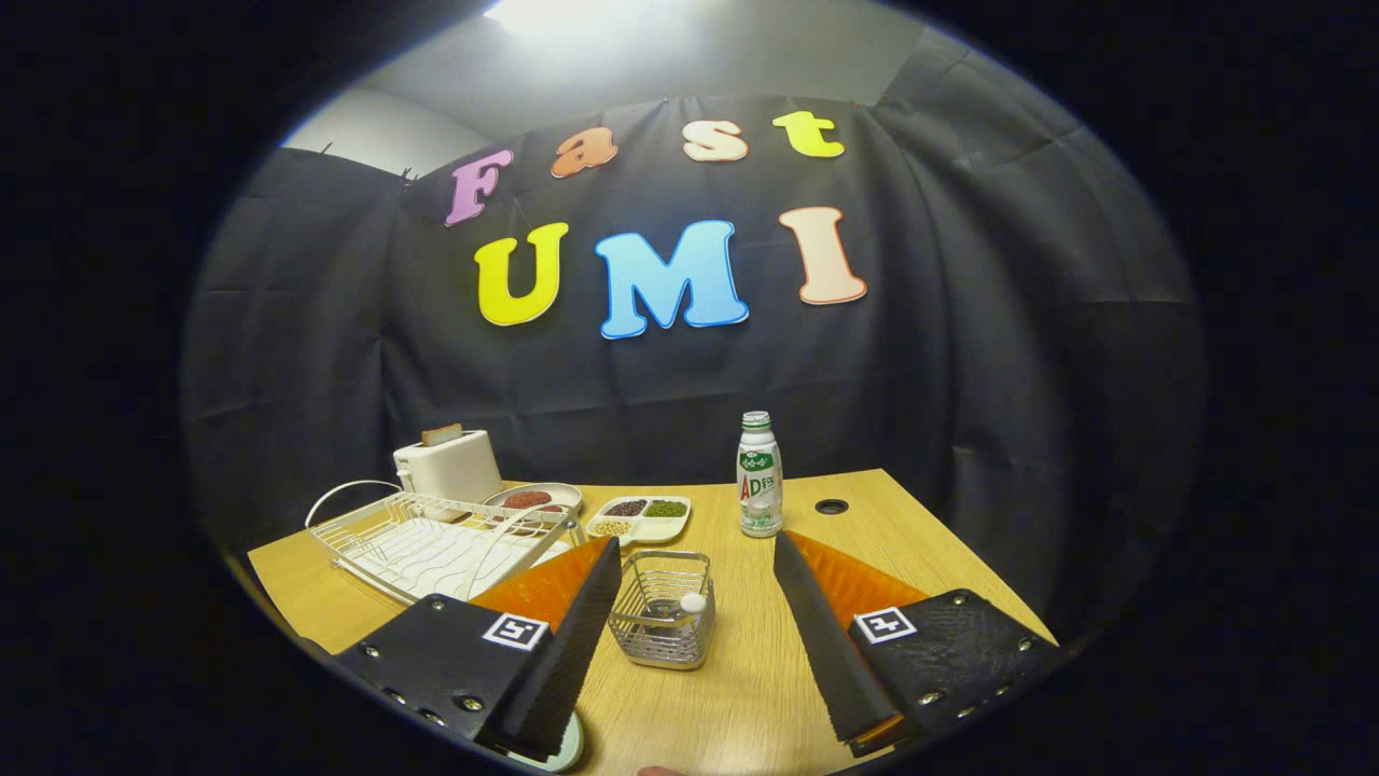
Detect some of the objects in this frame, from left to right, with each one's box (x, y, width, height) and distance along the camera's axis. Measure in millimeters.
white toaster: [393, 430, 110, 73], 553 mm
colorful letter: [445, 150, 69, 76], 712 mm
bread slice: [469, 537, 142, 95], 91 mm
colorful letter: [475, 222, 94, 105], 763 mm
white divided plate: [484, 483, 98, 39], 646 mm
colorful letter: [552, 127, 66, 51], 708 mm
white divided plate: [585, 496, 107, 49], 484 mm
colorful letter: [595, 220, 154, 120], 729 mm
white green bottle: [737, 411, 46, 127], 442 mm
colorful letter: [779, 207, 88, 98], 711 mm

